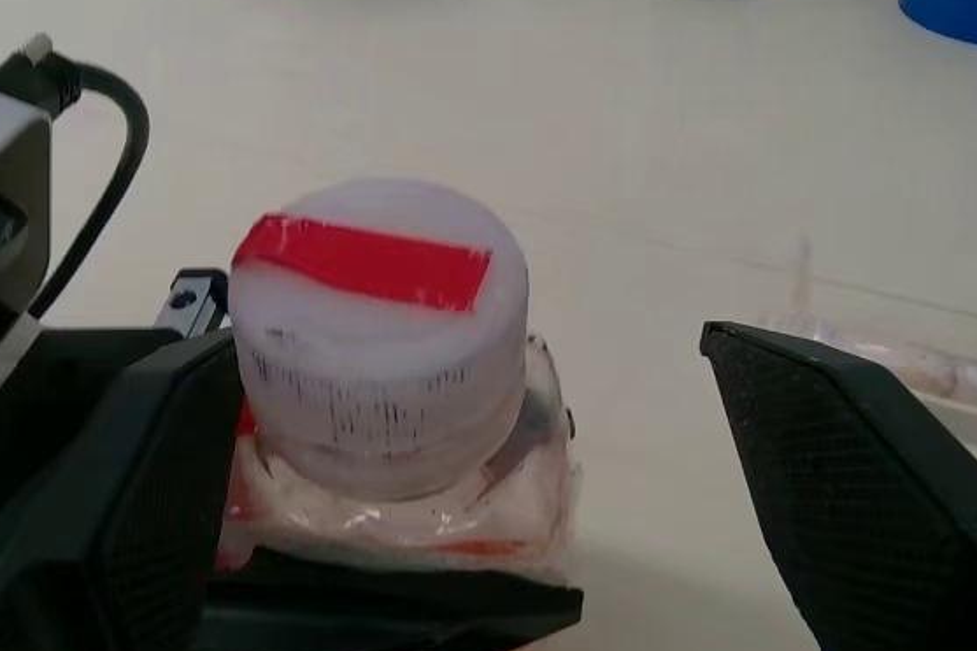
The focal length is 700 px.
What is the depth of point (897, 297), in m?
0.294
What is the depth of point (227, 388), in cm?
9.0
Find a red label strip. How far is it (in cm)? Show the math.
Position in the image: (383, 265)
Edge pixels: (244, 241), (480, 283)
Size in the image = sqrt((480 - 244)^2 + (283 - 241)^2) = 240 px
Physical size ≈ 3.2 cm
Distance from the camera = focal length * physical size / size in the image = 700 * 3.2 / 240 = 9.3 cm
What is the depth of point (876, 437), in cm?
6.6
